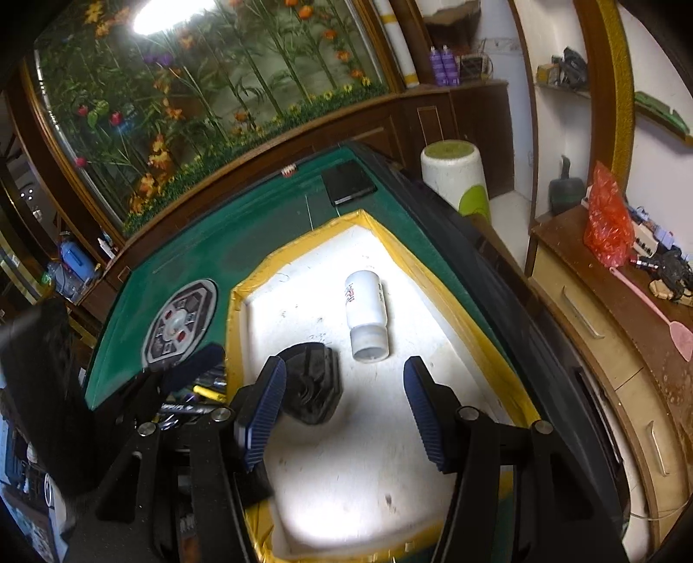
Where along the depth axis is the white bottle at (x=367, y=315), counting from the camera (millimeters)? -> 214 mm
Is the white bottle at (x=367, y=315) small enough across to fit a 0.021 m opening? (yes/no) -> no
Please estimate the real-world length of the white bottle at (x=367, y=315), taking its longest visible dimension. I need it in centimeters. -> 8 cm
